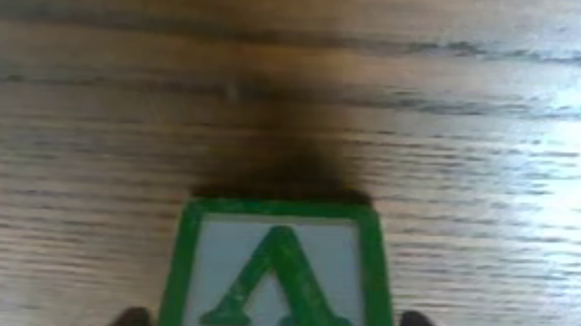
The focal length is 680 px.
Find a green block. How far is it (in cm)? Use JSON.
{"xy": [279, 299], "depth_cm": 8.5}
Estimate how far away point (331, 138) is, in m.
0.097
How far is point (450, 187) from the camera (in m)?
0.101
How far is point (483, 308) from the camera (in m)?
0.114
